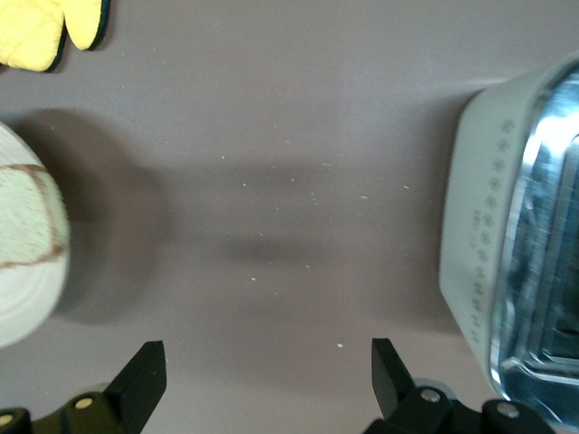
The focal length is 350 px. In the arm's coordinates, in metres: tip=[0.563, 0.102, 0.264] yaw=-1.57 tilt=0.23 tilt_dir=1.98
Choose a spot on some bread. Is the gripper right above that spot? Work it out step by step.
Bread: pixel (33, 214)
Spot straight below the gripper: (326, 223)
Offset right in the image: about -0.306 m
Offset up in the image: about 0.022 m
Image right, in the arm's axes = (cos(yaw), sin(yaw)) = (cos(-1.57), sin(-1.57)) = (0.001, -1.000)
Image up, in the arm's axes = (-sin(yaw), cos(yaw)) = (1.000, 0.001)
Move = offset right * image right + offset up * image up = -0.306 * (0.001, -1.000) + 0.022 * (1.000, 0.001) = (0.022, 0.306) m
Goal = tip + move = (0.563, 0.102) + (0.022, 0.306) = (0.585, 0.408) m
Distance to move = sqrt(0.022^2 + 0.306^2) = 0.307 m
Lined up (within 0.02 m)? 0.307 >= 0.02, so no
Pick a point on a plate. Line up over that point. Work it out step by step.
Plate: pixel (31, 288)
Spot straight below the gripper: (326, 223)
Offset right in the image: about -0.326 m
Offset up in the image: about -0.065 m
Image right, in the arm's axes = (cos(yaw), sin(yaw)) = (cos(-1.57), sin(-1.57)) = (0.001, -1.000)
Image up, in the arm's axes = (-sin(yaw), cos(yaw)) = (1.000, 0.001)
Move = offset right * image right + offset up * image up = -0.326 * (0.001, -1.000) + (-0.065) * (1.000, 0.001) = (-0.065, 0.326) m
Goal = tip + move = (0.563, 0.102) + (-0.065, 0.326) = (0.498, 0.428) m
Distance to move = sqrt((-0.065)^2 + 0.326^2) = 0.332 m
Lined up to begin with (within 0.02 m)? 0.332 >= 0.02, so no
